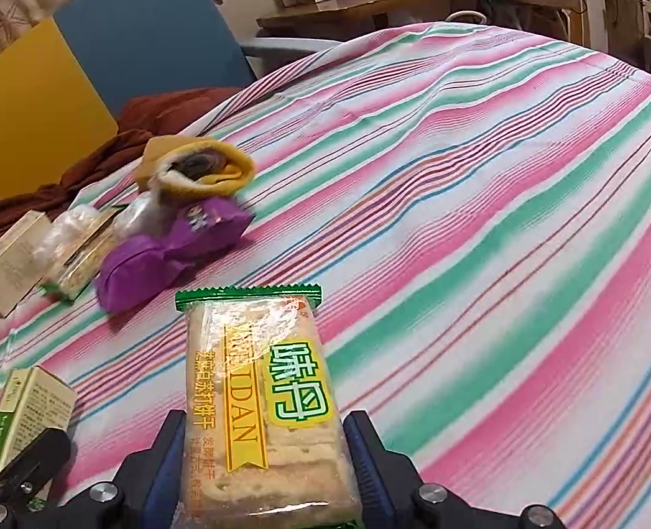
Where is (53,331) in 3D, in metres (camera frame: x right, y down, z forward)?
(-0.197, 0.044, 0.225)

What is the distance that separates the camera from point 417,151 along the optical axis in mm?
254

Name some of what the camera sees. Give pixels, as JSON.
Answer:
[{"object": "clear biscuit packet", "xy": [268, 416]}]

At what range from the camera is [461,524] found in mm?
61

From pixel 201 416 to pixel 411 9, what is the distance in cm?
108.6

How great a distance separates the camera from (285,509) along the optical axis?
3.05 inches

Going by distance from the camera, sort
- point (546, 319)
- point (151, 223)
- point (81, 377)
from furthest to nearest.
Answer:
point (151, 223)
point (81, 377)
point (546, 319)

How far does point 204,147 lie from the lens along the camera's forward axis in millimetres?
230

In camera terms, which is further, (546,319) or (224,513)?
(546,319)

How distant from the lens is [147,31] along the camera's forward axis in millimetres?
752

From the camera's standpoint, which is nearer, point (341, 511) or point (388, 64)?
point (341, 511)

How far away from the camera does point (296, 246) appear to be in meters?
0.215

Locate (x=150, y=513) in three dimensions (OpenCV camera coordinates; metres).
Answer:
(-0.035, 0.051, 0.061)

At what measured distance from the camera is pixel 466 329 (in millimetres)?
145

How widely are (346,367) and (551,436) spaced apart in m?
0.084

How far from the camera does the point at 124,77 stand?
767 mm

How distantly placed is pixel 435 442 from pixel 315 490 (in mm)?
52

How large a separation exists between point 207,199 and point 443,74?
0.288 metres
